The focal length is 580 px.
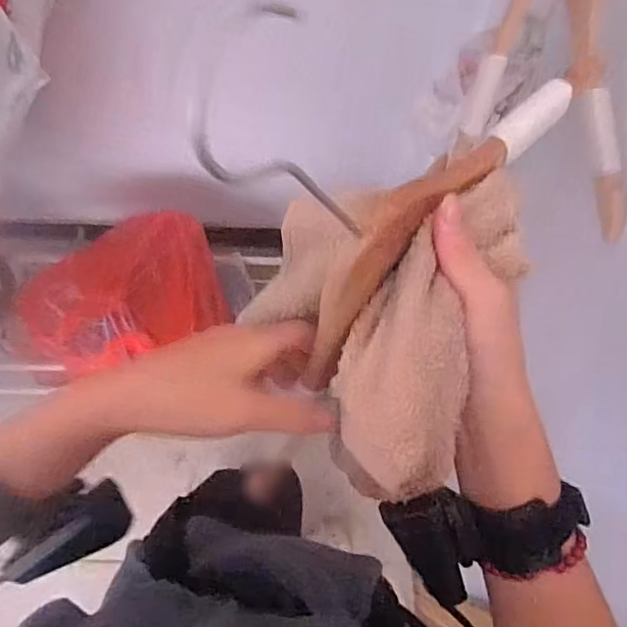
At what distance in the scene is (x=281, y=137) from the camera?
0.999 m

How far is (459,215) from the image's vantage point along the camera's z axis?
297 millimetres

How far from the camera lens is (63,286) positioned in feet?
3.387

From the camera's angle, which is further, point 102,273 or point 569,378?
point 102,273

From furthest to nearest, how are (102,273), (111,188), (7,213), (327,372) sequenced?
(111,188), (7,213), (102,273), (327,372)

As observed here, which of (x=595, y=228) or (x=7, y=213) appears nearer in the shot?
(x=595, y=228)

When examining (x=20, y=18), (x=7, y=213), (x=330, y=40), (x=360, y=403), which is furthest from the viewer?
(x=7, y=213)

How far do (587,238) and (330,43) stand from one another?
1.878 ft

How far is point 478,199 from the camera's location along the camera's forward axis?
0.300 metres

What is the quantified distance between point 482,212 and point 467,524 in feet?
0.568

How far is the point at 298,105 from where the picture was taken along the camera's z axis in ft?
3.172

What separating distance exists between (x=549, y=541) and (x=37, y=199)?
1234 mm

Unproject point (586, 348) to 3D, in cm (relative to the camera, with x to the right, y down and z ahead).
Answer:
(25.1, 3.2, 52.9)

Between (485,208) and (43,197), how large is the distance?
3.872 ft

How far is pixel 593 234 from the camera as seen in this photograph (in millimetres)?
518

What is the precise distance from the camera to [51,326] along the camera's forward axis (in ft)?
3.340

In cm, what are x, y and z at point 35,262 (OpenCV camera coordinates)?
(-65.1, -11.8, 134.8)

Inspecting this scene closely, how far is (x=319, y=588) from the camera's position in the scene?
0.407m

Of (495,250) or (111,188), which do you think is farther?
(111,188)

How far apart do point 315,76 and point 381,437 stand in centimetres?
79.6

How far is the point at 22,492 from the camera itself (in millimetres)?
291

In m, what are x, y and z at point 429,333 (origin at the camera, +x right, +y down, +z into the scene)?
(0.056, 0.010, 0.278)

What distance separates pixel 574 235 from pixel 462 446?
308 mm
